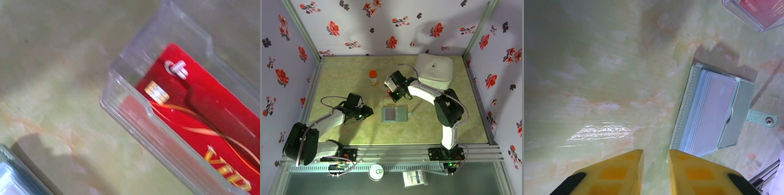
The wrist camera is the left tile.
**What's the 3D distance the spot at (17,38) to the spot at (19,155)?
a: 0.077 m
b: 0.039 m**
a

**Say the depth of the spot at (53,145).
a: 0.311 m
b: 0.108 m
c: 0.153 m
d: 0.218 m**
c

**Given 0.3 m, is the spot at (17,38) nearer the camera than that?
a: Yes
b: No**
a

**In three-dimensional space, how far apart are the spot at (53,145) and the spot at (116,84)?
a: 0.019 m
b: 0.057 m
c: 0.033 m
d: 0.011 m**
b

